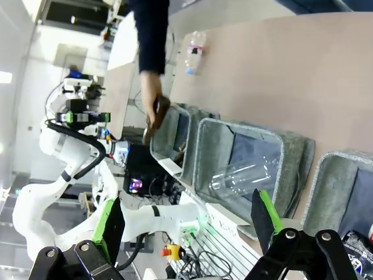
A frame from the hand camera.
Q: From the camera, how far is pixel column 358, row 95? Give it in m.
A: About 0.38 metres
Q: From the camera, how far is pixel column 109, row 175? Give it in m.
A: About 1.95 metres
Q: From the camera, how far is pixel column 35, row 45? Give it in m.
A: About 3.95 metres
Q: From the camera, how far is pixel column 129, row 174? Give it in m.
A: About 2.46 metres
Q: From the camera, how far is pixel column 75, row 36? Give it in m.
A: About 4.30 metres
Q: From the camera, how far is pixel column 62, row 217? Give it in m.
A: About 4.01 metres
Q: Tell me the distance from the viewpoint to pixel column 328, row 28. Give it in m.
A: About 0.44 metres
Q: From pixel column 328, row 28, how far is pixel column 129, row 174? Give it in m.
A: About 2.30 metres
